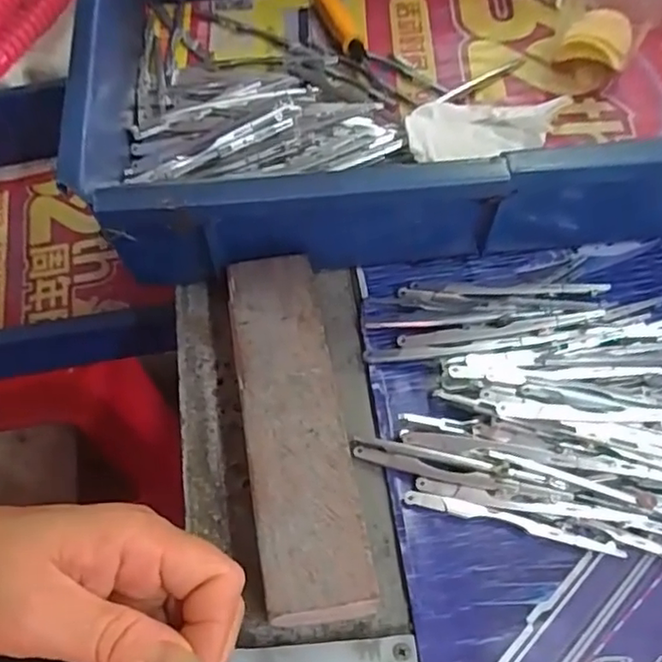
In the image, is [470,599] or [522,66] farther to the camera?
[522,66]

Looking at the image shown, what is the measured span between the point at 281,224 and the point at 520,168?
115mm

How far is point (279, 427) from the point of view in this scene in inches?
11.31

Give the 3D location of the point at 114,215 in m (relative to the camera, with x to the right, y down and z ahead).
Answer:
(-0.105, -0.051, 0.306)

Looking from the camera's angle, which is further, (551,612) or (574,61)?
(574,61)

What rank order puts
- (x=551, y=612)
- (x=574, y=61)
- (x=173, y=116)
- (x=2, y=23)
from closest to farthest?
(x=551, y=612) → (x=173, y=116) → (x=574, y=61) → (x=2, y=23)

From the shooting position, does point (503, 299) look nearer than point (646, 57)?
Yes

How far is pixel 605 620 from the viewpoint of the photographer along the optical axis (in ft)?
0.875

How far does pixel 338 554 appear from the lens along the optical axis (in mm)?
253

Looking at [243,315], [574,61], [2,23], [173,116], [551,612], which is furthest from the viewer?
[2,23]

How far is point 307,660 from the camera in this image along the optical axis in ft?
0.810

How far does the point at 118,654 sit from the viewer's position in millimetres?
186

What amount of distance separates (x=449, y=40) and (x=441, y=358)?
25.8cm

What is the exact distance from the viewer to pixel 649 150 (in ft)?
1.037

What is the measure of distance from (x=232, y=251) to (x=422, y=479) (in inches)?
6.13

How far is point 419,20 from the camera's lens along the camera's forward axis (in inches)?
19.54

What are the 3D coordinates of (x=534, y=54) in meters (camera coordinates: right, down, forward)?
(0.139, -0.183, 0.480)

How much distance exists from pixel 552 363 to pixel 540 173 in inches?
3.54

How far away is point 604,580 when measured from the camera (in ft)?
0.905

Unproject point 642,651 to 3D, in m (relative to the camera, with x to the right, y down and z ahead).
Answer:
(0.137, 0.143, 0.259)

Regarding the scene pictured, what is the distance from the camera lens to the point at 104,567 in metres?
0.200

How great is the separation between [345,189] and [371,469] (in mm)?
136

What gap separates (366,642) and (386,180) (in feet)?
0.688
